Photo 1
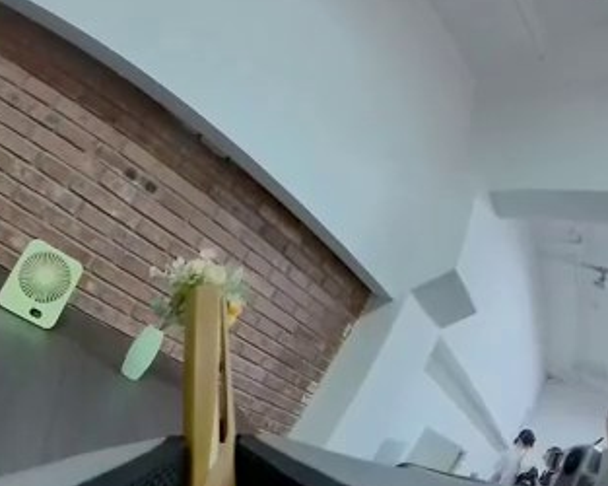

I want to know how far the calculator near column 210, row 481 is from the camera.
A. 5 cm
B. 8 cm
B
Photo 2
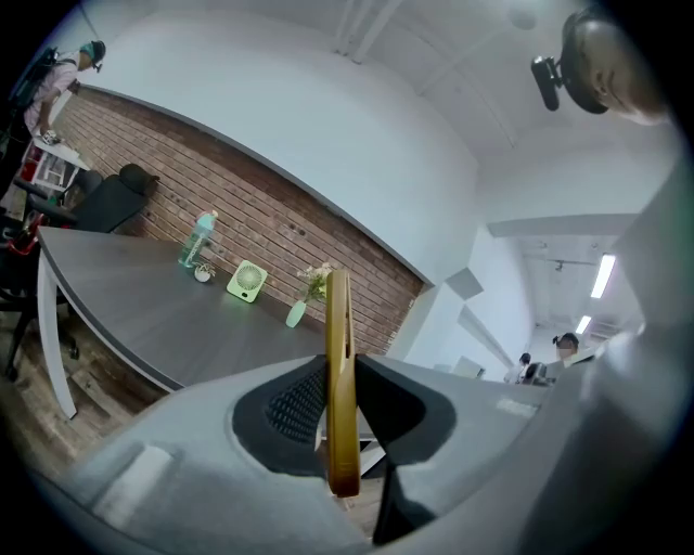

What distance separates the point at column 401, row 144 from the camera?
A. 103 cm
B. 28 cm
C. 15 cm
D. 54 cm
A
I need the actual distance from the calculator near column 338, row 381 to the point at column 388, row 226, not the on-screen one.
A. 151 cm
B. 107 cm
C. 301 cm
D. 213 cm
B
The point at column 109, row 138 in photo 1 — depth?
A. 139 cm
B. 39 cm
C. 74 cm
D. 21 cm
C
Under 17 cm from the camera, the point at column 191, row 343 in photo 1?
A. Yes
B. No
A
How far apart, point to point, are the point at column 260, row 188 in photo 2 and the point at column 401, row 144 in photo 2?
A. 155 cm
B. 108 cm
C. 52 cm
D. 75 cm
B
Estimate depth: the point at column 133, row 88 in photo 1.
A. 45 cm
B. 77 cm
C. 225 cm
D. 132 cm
B
